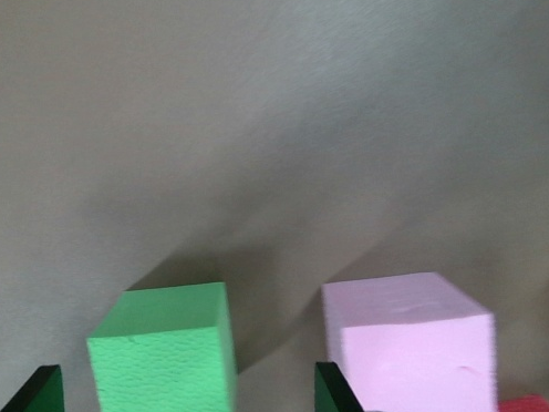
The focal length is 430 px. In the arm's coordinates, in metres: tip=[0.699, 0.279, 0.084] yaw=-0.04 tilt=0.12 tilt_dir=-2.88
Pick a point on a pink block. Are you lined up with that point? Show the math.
Pink block: at (410, 340)
Going straight down, the gripper lands at: (199, 340)
Offset right in the image ≈ 0.092 m
Offset up in the image ≈ 0.000 m
Image right, in the arm's axes = (cos(yaw), sin(yaw)) = (cos(-0.04), sin(-0.04)) = (0.999, -0.040)
Image up, in the arm's axes = (-sin(yaw), cos(yaw)) = (0.040, 0.999)
Move = offset right × image right + offset up × image up = 0.092 × (0.999, -0.040) + 0.000 × (0.040, 0.999) = (0.092, -0.004) m
Target = tip + move = (0.699, 0.279) + (0.092, -0.004) = (0.791, 0.275) m
Distance to move = √(0.092² + (-0.004)²) = 0.092 m
Lined up (within 0.02 m)? 0.092 ≥ 0.02, so no
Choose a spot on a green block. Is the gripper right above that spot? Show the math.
Green block: at (162, 352)
Going straight down, the gripper lands at: (199, 340)
Offset right in the image ≈ -0.018 m
Offset up in the image ≈ -0.007 m
Image right, in the arm's axes = (cos(yaw), sin(yaw)) = (cos(-0.04), sin(-0.04)) = (0.999, -0.040)
Image up, in the arm's axes = (-sin(yaw), cos(yaw)) = (0.040, 0.999)
Move = offset right × image right + offset up × image up = -0.018 × (0.999, -0.040) + (-0.007) × (0.040, 0.999) = (-0.018, -0.006) m
Target = tip + move = (0.699, 0.279) + (-0.018, -0.006) = (0.681, 0.273) m
Distance to move = √((-0.018)² + (-0.006)²) = 0.019 m
Lined up (within 0.02 m)? 0.019 < 0.02, so yes
